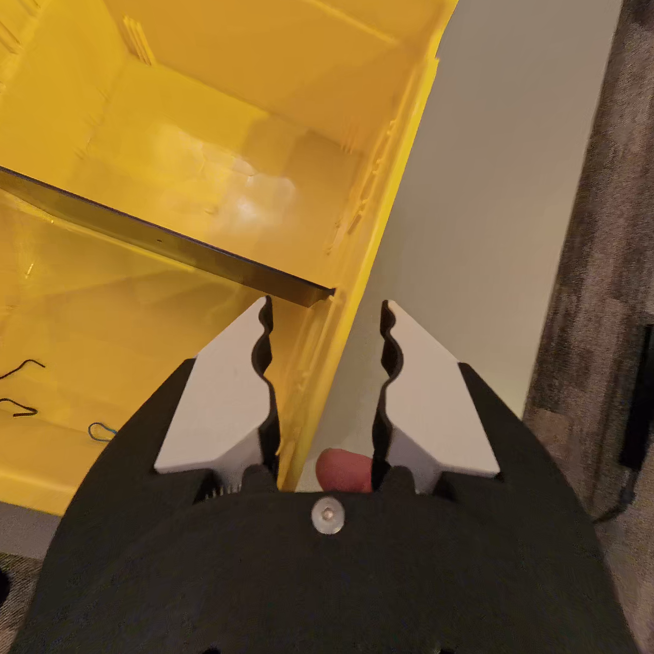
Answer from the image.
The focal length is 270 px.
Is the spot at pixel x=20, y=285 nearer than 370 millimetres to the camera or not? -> yes
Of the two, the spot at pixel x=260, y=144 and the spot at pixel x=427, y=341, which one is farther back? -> the spot at pixel x=260, y=144
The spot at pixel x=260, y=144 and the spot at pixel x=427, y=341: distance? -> about 201 millimetres
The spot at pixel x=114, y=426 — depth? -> about 185 millimetres
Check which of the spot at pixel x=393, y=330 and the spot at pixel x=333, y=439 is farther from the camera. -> the spot at pixel x=333, y=439
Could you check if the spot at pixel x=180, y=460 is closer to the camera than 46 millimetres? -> no
